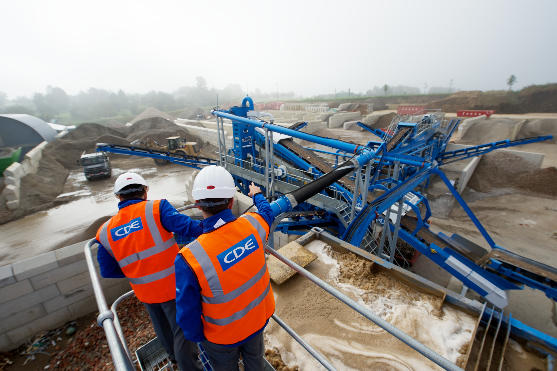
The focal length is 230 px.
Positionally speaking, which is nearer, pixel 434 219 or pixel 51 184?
pixel 434 219

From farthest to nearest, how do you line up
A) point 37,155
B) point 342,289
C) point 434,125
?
point 37,155 → point 434,125 → point 342,289

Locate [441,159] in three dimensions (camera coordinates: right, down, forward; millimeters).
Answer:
(9163, -1487, 12867)

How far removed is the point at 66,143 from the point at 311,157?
23.4m

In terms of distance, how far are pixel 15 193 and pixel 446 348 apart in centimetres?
1730

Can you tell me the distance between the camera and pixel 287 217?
559 cm

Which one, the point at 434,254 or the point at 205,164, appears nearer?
the point at 434,254

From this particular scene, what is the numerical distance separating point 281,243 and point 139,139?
21847 mm

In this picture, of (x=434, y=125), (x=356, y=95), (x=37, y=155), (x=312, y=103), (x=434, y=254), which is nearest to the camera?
(x=434, y=254)

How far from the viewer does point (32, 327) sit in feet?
12.3

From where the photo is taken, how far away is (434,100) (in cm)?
4028

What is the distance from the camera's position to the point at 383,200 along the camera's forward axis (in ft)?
13.8

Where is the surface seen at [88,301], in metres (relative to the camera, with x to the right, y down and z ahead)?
(-3.47, 2.12, 4.18)

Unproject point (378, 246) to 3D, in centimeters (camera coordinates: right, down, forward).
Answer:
(309, 187, 707)

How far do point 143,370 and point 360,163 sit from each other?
144 inches

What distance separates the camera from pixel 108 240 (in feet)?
6.52

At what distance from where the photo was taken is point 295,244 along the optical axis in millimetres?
3955

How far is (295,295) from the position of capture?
317cm

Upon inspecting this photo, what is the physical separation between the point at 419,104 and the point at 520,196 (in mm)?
37502

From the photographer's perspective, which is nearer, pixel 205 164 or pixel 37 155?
pixel 205 164

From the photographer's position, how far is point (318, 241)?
427 cm

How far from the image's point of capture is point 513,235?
927cm

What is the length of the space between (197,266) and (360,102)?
5218 centimetres
